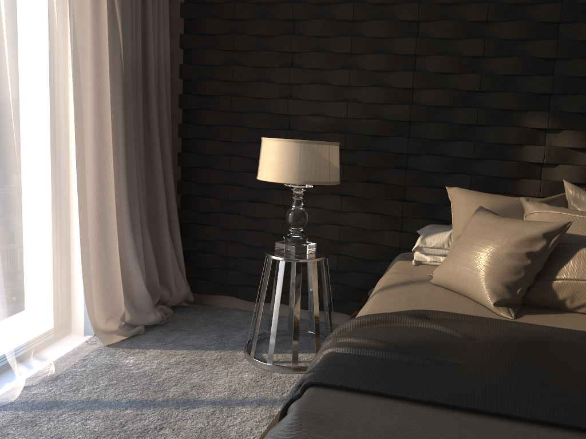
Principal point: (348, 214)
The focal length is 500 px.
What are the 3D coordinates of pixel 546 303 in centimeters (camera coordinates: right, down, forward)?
(81, 36, 205)

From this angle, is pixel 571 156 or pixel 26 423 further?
pixel 571 156

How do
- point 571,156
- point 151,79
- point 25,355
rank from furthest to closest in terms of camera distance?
point 151,79, point 571,156, point 25,355

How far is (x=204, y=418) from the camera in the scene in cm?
221

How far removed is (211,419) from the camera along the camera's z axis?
2208mm

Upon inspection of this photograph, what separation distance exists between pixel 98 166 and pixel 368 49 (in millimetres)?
1718

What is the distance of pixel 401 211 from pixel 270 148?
974 millimetres

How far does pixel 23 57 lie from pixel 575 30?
2.79m

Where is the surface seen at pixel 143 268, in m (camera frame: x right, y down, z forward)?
(-1.27, 0.34, 3.14)

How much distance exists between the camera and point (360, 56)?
10.3ft

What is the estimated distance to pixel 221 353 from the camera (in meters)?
2.88

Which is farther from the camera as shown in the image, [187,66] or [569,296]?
[187,66]

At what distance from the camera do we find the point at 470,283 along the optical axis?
6.71 ft

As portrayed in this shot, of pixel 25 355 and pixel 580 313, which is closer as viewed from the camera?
pixel 580 313

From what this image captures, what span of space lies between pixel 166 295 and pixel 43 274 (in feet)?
3.23

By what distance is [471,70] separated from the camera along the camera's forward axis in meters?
3.00

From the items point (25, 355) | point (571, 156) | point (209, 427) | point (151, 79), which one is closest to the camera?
point (209, 427)

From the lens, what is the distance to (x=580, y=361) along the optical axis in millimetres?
1514

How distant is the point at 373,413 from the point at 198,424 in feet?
3.98

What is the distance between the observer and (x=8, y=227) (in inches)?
86.3

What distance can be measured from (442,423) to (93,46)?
2.54 m

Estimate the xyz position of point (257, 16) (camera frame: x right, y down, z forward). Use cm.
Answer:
(-59, -129, 328)

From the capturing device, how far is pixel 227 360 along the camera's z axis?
279 cm
